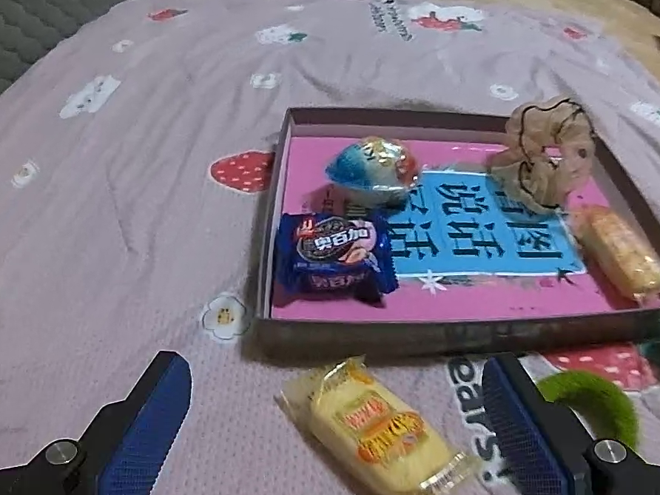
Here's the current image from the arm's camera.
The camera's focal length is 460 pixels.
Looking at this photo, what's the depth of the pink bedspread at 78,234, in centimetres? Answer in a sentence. The camera is separated from the pink bedspread at 78,234 by 30.7 cm.
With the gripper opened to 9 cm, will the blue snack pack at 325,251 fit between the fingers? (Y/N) Y.
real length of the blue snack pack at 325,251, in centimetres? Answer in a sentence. The longest side of the blue snack pack at 325,251 is approximately 7.5 cm.
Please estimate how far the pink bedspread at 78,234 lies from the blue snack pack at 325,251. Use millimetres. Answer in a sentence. The 3D distance between the pink bedspread at 78,234 and the blue snack pack at 325,251 comes to 191 mm.
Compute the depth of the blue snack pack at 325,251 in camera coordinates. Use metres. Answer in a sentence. Along the camera's viewing axis, the blue snack pack at 325,251 is 0.285 m out.
